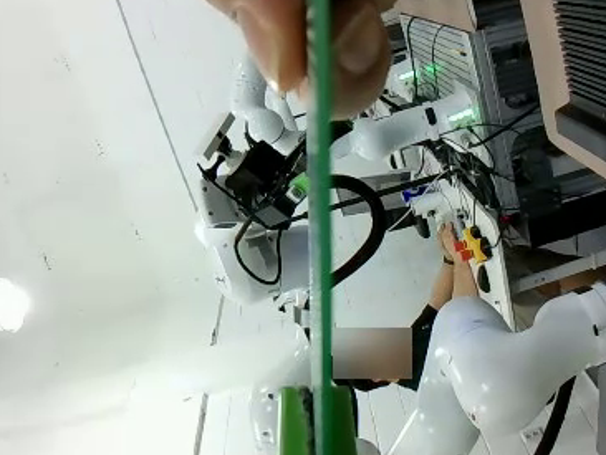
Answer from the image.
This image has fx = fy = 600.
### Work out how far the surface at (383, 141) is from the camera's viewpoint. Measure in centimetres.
173.3 centimetres

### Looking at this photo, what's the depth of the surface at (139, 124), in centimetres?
500.8 centimetres

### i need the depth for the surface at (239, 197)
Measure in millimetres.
744 millimetres

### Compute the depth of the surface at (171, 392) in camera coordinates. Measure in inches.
176.3 inches

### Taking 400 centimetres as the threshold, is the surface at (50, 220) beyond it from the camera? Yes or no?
Yes

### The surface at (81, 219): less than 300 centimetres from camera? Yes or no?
No

